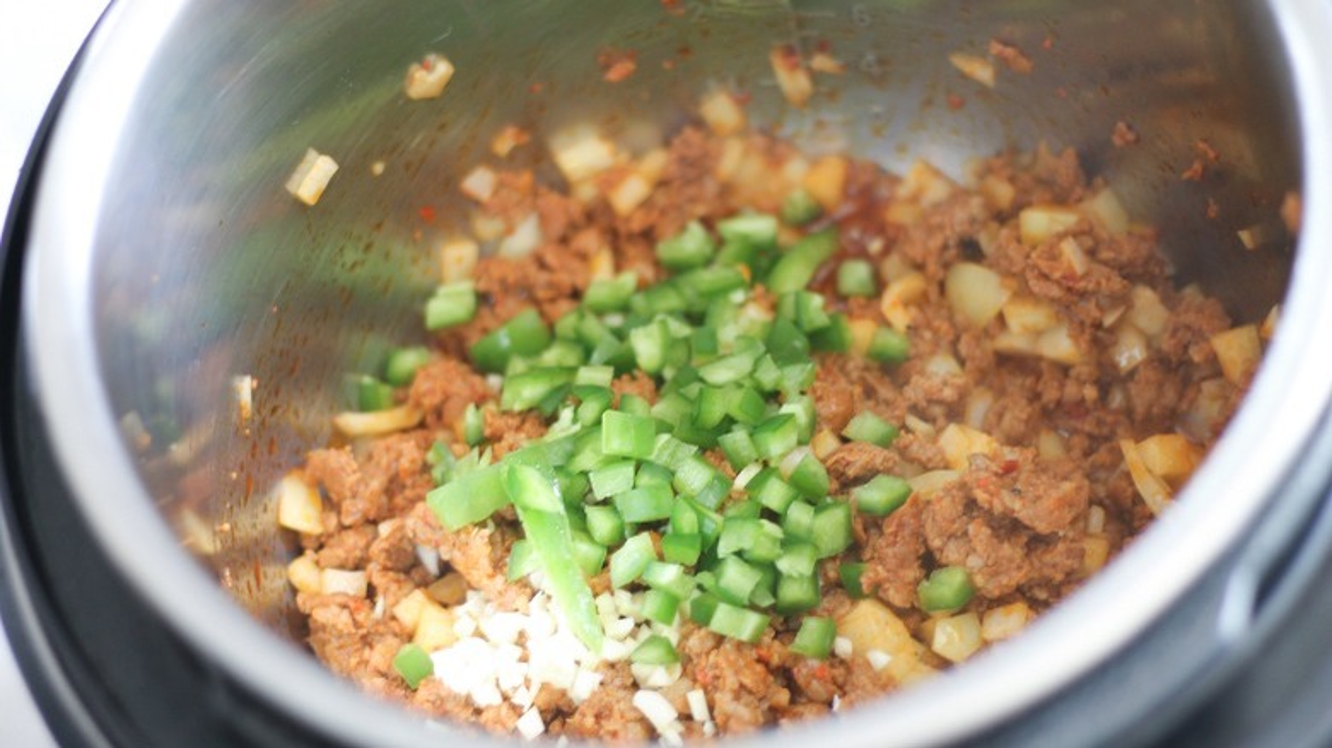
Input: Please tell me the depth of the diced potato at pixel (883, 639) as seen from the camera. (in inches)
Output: Roughly 15.1 in
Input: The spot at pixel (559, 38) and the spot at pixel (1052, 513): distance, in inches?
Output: Roughly 5.5 in
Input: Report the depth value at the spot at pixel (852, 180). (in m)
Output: Roughly 0.456 m
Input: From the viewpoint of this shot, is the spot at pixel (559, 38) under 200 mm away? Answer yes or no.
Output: No
